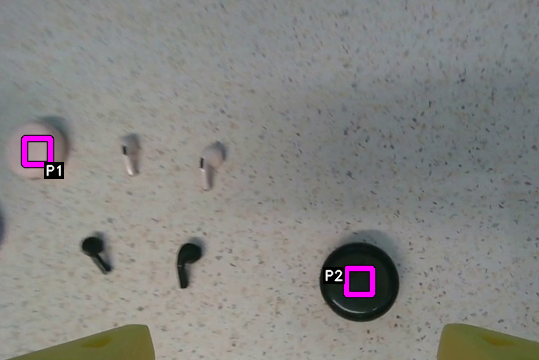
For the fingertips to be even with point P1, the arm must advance 0.205 m.
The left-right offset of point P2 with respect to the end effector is 0.041 m right.
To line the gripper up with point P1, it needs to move 0.206 m left.
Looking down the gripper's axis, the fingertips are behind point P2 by 0.108 m.
